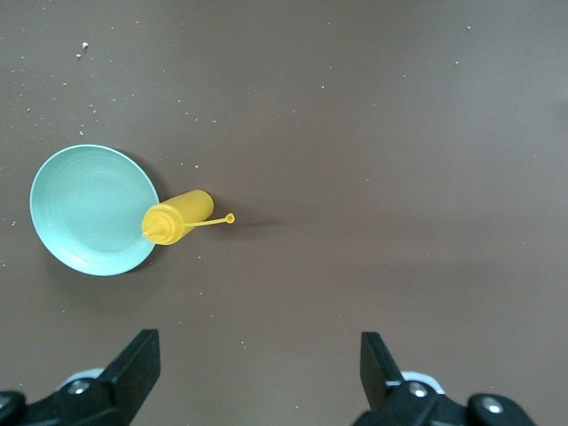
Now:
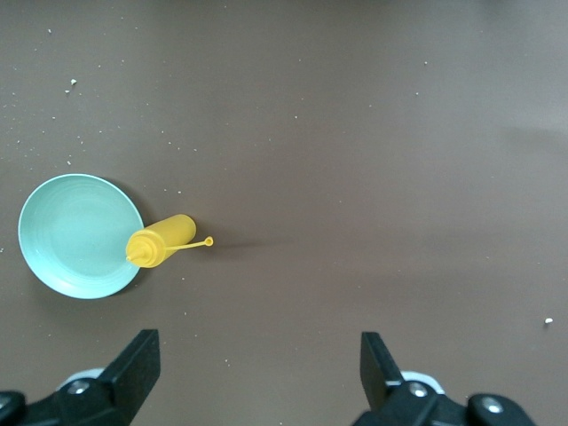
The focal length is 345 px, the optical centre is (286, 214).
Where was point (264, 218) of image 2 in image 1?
[285, 196]
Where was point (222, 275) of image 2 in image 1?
[240, 255]
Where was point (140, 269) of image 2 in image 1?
[155, 246]
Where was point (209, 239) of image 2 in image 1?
[231, 215]
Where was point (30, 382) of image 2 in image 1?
[43, 360]
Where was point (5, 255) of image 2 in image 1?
[17, 228]
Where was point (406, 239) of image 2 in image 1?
[437, 221]
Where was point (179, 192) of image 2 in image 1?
[196, 166]
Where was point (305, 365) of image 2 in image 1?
[324, 349]
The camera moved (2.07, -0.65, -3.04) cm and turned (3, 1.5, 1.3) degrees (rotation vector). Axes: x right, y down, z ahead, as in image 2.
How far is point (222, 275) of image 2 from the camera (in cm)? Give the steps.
Same point in image 1: (240, 255)
Lens distortion: small
Without the rotation = (240, 255) rotated by (-3, -1.5, -1.3) degrees = (232, 275)
Parallax in x = 232 − 222 = 10 px
Pixels from centre = 232 − 286 = -54 px
Depth = (focal length × move right − pixels from centre × move ahead) / parallax = (345 × 2.07 − (-54) × (-3.04)) / 10 = (714.15 − 164.16) / 10 = 549.99 / 10 = 55.0 cm
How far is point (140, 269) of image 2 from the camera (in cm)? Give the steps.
Same point in image 1: (155, 246)
Lens distortion: small
Without the rotation = (155, 246) rotated by (-3, -1.5, -1.3) degrees = (145, 268)
Parallax in x = 145 − 140 = 5 px, too small to triangulate
Depth ≈ 56.0 cm
